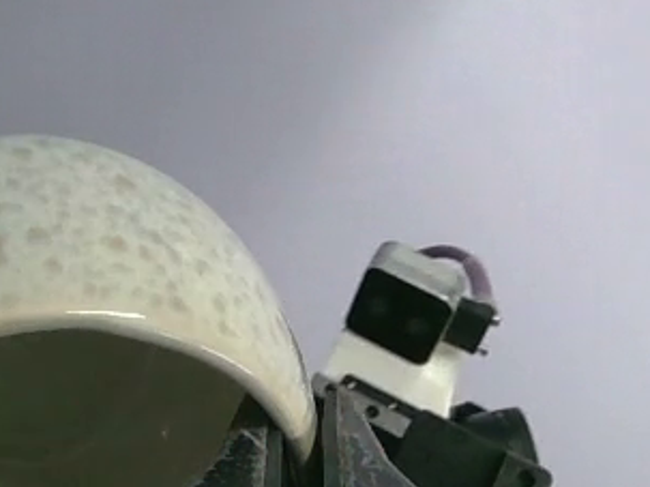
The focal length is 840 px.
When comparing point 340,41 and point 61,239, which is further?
point 340,41

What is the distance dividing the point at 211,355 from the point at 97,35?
776 mm

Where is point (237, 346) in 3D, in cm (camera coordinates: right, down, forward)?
(-1.2, 1.5, 11.7)

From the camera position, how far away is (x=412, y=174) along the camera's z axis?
0.81m

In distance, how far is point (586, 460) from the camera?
2.624 feet

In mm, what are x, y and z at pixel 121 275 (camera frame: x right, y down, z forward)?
(-27, 4, 111)

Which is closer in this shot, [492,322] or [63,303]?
[63,303]

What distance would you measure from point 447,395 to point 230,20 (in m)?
0.55

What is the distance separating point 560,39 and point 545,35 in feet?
0.05

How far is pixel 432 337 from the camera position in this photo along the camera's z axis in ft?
1.18

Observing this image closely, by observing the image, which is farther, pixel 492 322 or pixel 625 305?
pixel 625 305

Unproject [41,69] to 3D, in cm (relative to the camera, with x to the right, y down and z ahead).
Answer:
(-27.7, -16.9, 83.3)

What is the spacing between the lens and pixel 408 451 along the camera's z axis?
0.34 metres

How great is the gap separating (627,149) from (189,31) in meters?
0.43

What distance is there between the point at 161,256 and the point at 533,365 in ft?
2.39

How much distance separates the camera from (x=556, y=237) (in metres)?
0.80

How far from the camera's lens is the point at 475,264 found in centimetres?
40.6

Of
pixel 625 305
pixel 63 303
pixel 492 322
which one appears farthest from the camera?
pixel 625 305

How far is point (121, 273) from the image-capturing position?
4.38 inches

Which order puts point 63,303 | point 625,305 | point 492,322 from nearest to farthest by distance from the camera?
point 63,303 → point 492,322 → point 625,305

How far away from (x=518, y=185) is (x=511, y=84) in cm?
9.5

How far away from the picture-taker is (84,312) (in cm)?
10.5

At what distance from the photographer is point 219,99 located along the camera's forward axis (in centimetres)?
81.8
